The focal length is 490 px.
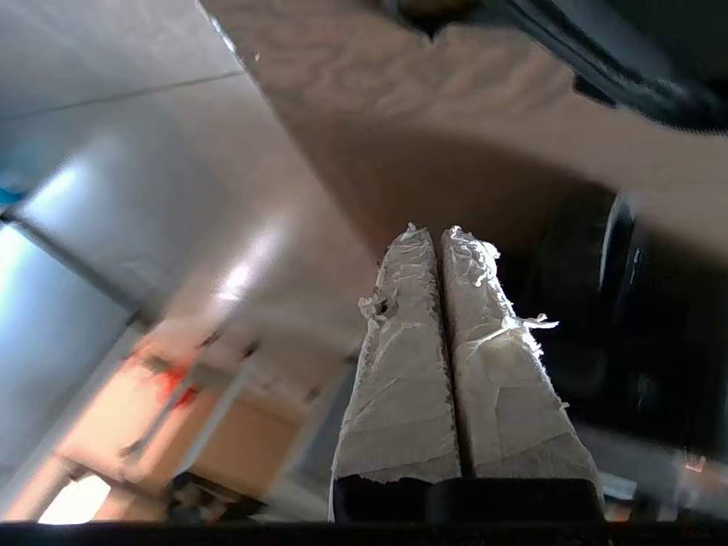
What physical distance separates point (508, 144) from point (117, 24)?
51.1cm

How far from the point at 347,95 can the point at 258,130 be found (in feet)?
0.60

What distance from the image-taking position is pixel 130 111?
79.7cm

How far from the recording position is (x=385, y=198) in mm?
659

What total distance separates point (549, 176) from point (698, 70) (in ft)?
0.98

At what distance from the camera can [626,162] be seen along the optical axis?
428 mm

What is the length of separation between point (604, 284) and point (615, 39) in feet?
0.83

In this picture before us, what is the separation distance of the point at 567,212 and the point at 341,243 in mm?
446

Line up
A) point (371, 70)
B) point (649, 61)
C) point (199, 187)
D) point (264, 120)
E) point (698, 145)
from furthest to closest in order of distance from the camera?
point (199, 187) → point (264, 120) → point (371, 70) → point (698, 145) → point (649, 61)

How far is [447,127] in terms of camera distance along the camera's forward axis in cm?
50.1

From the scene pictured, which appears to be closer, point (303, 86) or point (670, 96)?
point (670, 96)

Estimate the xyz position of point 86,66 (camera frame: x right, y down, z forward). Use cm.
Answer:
(-41.1, -30.7, 74.9)

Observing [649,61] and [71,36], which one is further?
[71,36]

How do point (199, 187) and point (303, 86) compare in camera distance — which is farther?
point (199, 187)

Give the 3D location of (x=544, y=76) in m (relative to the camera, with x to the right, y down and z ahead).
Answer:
(0.151, -0.164, 0.400)

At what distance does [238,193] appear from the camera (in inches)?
33.46

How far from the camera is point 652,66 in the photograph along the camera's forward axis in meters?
0.20

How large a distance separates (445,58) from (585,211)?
18.8 centimetres

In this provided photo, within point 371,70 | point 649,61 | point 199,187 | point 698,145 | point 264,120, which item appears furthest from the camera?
point 199,187

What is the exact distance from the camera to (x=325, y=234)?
827mm

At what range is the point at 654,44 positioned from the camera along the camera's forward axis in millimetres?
193

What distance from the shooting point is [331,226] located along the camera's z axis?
31.24 inches

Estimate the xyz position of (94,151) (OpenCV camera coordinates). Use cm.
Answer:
(-54.0, -24.3, 101.1)
